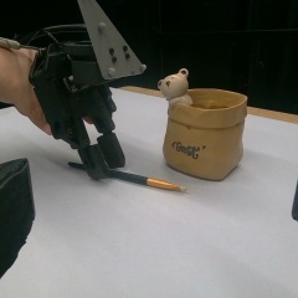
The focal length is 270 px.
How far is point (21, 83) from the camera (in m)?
0.26
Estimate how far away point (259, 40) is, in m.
1.12
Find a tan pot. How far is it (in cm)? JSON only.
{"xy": [205, 133], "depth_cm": 25.3}
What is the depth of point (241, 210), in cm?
23.1
